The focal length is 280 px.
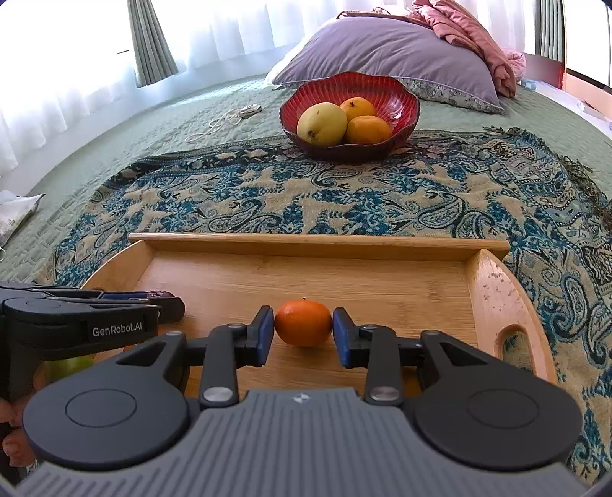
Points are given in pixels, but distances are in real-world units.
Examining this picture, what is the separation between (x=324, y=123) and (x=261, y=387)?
33.2cm

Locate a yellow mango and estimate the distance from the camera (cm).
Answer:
(321, 123), 36.6 cm

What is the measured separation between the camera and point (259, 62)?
1.311 metres

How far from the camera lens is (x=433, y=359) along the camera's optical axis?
0.070 m

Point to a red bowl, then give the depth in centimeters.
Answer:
[398, 96], 40.1 centimeters

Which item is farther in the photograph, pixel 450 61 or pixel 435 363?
pixel 450 61

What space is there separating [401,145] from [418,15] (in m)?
0.753

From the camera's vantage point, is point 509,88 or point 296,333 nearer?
point 296,333

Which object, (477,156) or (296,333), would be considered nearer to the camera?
(296,333)

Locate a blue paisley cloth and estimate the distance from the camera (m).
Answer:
(344, 199), 0.314 m

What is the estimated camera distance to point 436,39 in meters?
0.591

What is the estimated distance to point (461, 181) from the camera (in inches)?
11.83

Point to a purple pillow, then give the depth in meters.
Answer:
(386, 50), 0.625 meters

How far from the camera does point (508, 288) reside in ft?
0.510

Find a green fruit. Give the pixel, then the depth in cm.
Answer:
(71,365), 12.9 cm

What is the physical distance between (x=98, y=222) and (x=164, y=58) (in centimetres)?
136.0

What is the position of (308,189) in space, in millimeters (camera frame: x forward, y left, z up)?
(329, -6, 64)

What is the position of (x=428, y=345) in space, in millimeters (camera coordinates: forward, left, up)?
(79, -39, -31)

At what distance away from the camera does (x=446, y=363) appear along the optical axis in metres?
0.066

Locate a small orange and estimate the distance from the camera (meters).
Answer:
[303, 323], 0.136 meters

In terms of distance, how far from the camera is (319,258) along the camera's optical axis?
0.236 metres

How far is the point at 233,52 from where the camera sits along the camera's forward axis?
127.8 cm

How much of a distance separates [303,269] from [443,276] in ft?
0.370
